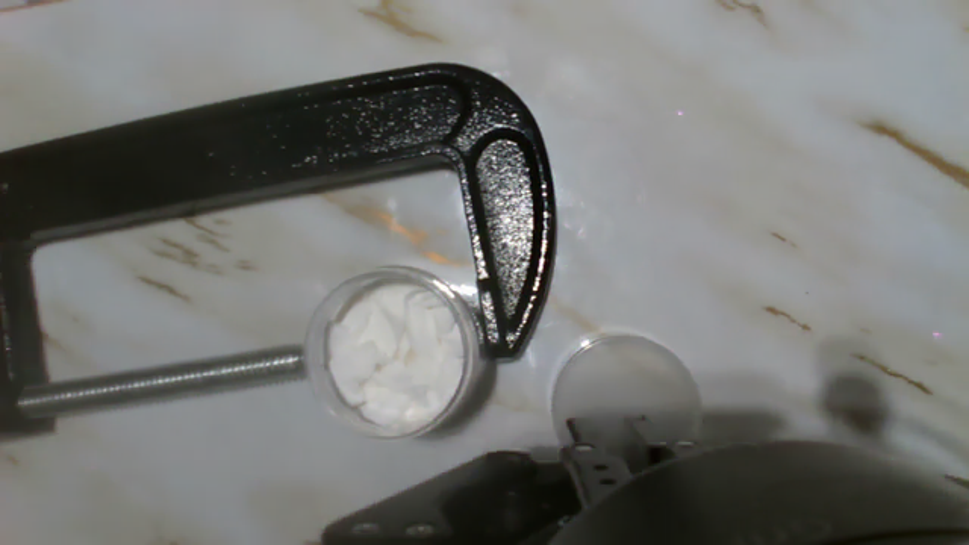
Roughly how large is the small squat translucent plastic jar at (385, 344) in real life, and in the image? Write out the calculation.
True span ≈ 6.6 cm
Endpoints: (332, 291), (454, 413)
Span in pixels = √((454 - 332)² + (413 - 291)²) = 173 px
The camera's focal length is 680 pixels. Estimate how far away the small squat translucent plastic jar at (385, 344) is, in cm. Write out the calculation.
Depth = focal length × true span / span in pixels = 680 × 6.6 / 173 = 25.9 cm
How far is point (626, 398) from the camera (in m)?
0.318
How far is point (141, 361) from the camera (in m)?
0.334
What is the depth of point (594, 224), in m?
0.322
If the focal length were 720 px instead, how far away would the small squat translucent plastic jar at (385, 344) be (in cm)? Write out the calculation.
Depth = focal length × true span / span in pixels = 720 × 6.6 / 173 = 27.5 cm
